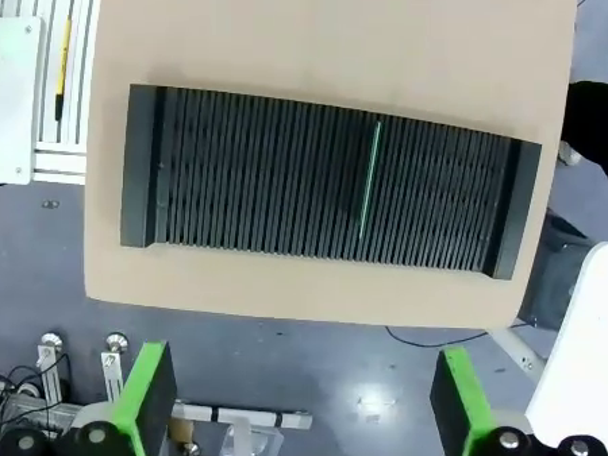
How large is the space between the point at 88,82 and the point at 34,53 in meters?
0.097

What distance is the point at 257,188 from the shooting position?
1.768 feet

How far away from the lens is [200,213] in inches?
21.16

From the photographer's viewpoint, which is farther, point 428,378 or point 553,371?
point 428,378

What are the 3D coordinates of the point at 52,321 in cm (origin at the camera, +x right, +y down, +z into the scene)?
(-86.7, 32.6, 149.1)

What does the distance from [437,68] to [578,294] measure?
1.404 ft

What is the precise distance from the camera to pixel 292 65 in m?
0.526

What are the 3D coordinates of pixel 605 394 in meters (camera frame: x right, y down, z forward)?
(0.577, 0.319, 0.758)

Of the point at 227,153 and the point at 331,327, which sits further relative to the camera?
the point at 331,327

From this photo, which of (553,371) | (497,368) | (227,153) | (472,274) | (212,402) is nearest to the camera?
(227,153)

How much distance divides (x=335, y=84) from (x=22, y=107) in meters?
0.445

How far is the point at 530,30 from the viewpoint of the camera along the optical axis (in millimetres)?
544

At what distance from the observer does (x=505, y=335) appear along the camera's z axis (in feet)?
3.146

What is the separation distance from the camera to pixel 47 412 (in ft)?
4.684

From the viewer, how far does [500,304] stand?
0.649 m

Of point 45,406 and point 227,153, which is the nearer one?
point 227,153

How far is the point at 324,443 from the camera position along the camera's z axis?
1791 mm

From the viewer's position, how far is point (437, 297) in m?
0.630

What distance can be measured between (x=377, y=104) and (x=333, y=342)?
1237mm

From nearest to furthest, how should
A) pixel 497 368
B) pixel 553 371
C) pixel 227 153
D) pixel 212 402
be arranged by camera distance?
pixel 227 153, pixel 553 371, pixel 212 402, pixel 497 368

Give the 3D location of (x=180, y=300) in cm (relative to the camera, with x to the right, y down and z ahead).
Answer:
(-15.4, 9.0, 58.5)

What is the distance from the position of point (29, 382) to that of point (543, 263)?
5.715 ft

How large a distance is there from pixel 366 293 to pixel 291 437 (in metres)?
1.367
